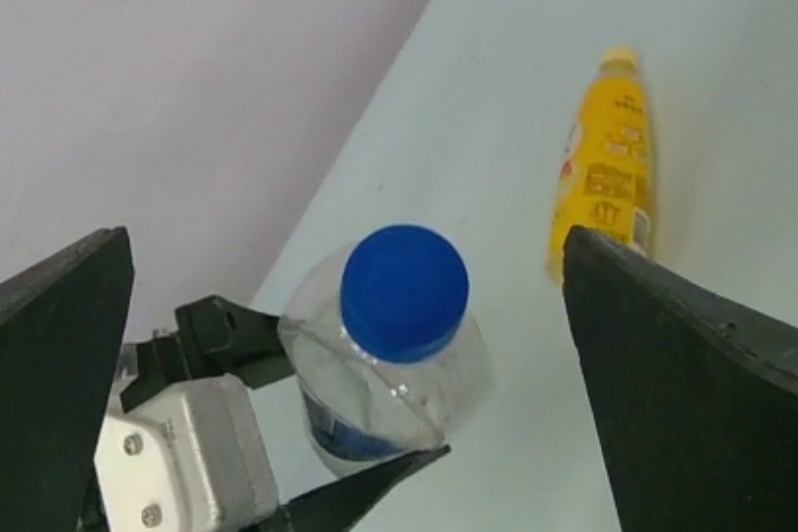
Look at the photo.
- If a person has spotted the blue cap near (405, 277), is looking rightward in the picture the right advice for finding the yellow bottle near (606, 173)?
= yes
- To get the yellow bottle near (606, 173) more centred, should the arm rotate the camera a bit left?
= no
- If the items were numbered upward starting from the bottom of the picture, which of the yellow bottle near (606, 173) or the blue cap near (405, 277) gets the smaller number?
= the blue cap
